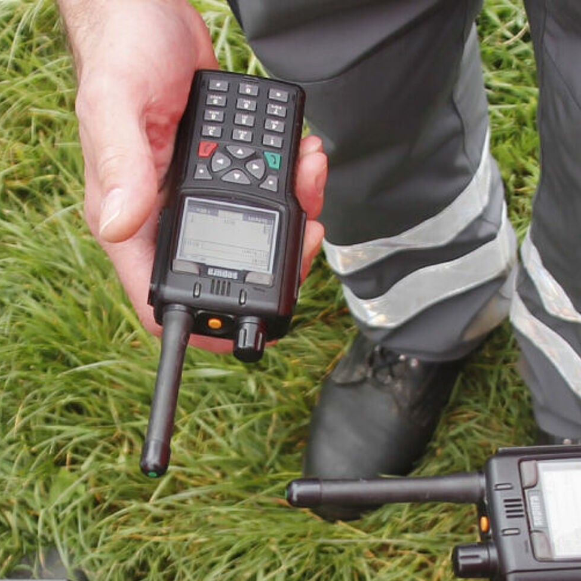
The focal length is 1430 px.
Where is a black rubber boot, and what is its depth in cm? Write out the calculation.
Pixel: (374, 417)
Edges: (314, 509), (420, 360)
Span in the image = √((420 - 314)² + (509 - 360)²) = 183 px
Actual span ≈ 11.7 cm
Depth = focal length · actual span / span in the image = 1430 · 11.7 / 183 = 91.4 cm
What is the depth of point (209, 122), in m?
0.716
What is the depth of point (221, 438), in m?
0.935
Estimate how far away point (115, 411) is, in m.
0.946
